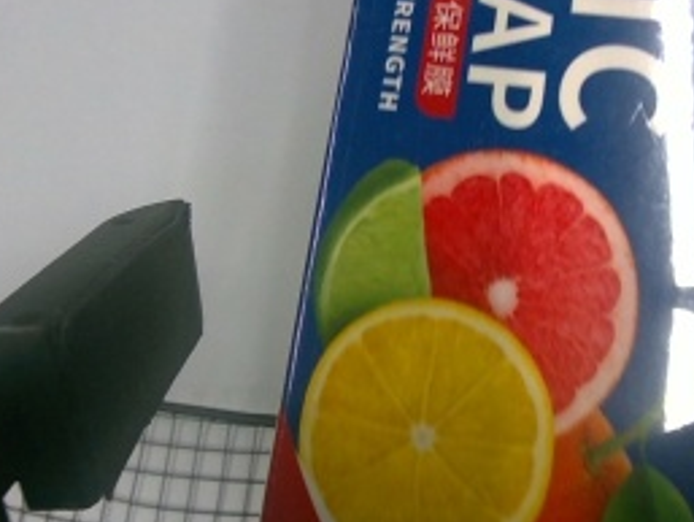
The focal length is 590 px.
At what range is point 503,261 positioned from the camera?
3.01 inches

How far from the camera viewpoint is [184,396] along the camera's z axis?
0.921 ft

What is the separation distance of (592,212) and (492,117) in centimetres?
1.9

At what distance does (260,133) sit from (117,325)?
9.46 inches

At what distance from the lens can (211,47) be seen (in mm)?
323

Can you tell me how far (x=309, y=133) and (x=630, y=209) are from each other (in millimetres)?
241

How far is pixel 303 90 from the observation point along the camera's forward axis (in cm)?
30.6

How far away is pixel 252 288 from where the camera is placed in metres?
0.287

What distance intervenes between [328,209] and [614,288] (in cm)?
4.0

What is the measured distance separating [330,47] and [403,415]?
0.268m

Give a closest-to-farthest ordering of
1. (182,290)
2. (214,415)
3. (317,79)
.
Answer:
1. (182,290)
2. (214,415)
3. (317,79)

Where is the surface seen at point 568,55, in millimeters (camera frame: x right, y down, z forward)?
(31, -28, 78)

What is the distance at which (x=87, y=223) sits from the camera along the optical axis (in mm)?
312

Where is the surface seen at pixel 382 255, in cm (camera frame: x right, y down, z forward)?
(0.5, -0.1, 8.1)

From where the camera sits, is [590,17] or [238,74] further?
[238,74]

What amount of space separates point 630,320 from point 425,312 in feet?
0.086

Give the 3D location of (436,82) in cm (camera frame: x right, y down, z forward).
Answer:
(1.3, -2.5, 8.2)

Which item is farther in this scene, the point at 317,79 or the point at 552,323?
the point at 317,79

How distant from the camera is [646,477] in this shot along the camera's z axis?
0.223 ft

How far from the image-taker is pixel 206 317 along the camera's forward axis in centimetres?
28.8

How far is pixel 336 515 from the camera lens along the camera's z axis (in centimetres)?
7.7

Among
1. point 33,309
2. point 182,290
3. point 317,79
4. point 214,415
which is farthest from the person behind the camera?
point 317,79

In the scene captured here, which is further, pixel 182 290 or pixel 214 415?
pixel 214 415
